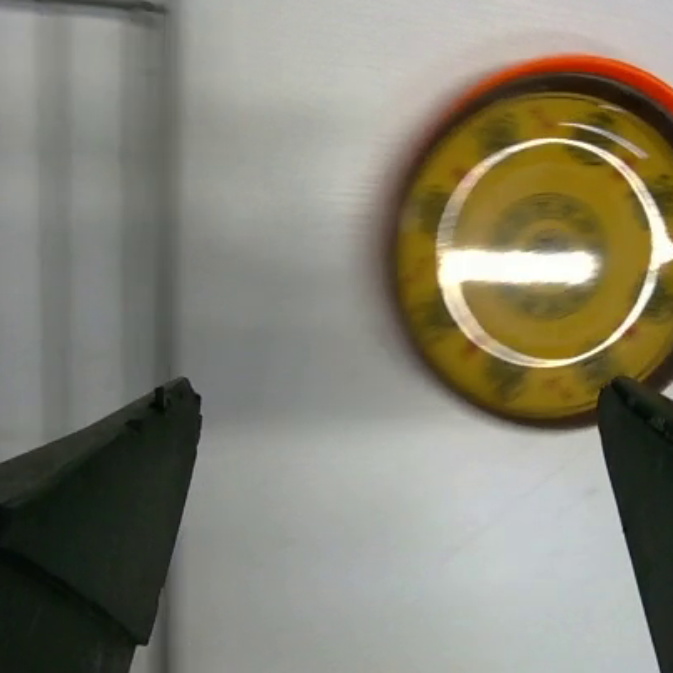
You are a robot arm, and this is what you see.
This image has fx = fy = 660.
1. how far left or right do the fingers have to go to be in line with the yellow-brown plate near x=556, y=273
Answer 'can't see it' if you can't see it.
71 millimetres right.
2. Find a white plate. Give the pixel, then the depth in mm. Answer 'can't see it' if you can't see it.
can't see it
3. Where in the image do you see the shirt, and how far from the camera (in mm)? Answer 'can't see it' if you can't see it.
can't see it
